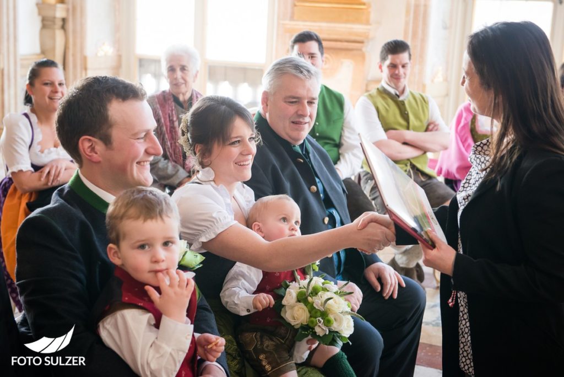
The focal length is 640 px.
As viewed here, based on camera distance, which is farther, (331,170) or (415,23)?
(415,23)

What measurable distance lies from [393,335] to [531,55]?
1287 millimetres

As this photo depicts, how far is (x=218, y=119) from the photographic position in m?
2.21

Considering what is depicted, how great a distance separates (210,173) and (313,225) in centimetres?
54

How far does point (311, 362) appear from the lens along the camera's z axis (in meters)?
2.19

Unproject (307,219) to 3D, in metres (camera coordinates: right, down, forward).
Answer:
(0.10, 0.12, 2.55)

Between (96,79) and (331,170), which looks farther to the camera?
(331,170)

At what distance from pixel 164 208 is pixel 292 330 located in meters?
0.72

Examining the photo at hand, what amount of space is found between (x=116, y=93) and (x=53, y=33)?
538 centimetres

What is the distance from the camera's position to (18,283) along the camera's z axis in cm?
160

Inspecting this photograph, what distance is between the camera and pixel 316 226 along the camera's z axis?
8.42 ft

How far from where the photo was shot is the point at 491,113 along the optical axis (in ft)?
6.86

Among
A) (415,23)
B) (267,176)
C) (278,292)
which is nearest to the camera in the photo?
(278,292)

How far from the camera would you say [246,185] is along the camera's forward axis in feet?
8.05

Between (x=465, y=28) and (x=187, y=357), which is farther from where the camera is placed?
(x=465, y=28)

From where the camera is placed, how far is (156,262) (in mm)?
1566

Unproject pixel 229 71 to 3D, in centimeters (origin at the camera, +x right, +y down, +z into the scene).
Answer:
(-60, -133, 727)

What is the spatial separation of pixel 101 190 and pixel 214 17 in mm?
5745

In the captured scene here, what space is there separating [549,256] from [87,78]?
1453 mm

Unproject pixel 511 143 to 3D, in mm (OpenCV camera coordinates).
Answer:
(738, -144, 2049)

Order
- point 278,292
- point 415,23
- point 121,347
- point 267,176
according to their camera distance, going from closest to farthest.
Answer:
point 121,347
point 278,292
point 267,176
point 415,23

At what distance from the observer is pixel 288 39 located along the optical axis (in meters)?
6.04

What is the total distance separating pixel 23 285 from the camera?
160 centimetres
